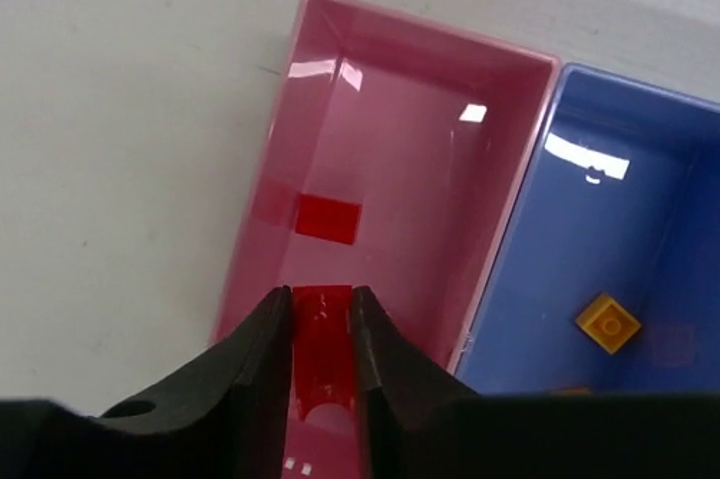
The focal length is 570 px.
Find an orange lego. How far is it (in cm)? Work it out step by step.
Pixel: (603, 323)
Endpoints: (588, 306), (627, 341)
Span in pixels = √((627 − 588)² + (341 − 306)²) = 52 px
True span ≈ 2.0 cm
Distance from the camera = focal length × true span / span in pixels = 570 × 2.0 / 52 = 21.9 cm
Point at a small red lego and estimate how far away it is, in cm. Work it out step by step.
Pixel: (320, 353)
Endpoints: (324, 286), (324, 405)
Span in pixels = 405 − 286 = 119 px
True span ≈ 2.9 cm
Distance from the camera = focal length × true span / span in pixels = 570 × 2.9 / 119 = 13.9 cm
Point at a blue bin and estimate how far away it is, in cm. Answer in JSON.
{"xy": [684, 208], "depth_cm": 21.0}
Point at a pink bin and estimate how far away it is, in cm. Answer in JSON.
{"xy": [426, 35], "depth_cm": 16.8}
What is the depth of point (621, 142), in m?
0.217
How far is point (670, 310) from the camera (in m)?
0.200
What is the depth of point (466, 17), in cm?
22.3
